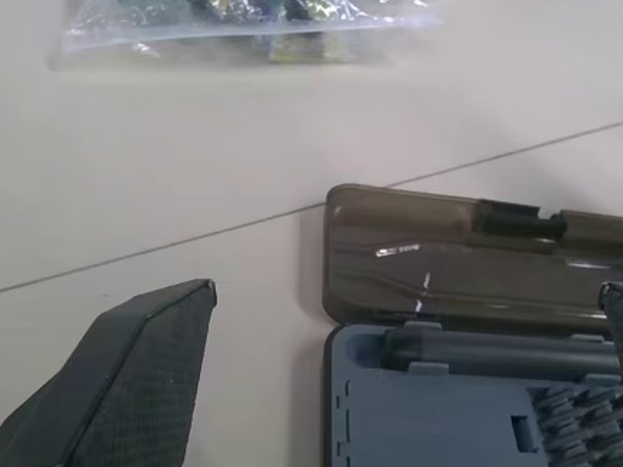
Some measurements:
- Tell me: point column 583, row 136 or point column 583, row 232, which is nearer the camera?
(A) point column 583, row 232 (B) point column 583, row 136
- A
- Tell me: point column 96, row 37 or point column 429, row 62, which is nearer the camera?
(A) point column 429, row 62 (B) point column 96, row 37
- B
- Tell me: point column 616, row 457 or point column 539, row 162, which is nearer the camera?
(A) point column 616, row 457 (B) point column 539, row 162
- A
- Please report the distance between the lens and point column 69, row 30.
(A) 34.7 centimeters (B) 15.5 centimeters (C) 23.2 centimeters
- A
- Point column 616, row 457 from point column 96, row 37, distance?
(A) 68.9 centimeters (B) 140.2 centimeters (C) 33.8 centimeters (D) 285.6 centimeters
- C
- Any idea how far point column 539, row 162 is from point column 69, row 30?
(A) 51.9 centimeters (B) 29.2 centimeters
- B
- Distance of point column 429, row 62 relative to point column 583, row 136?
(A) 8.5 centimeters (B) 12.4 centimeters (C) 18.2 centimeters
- B
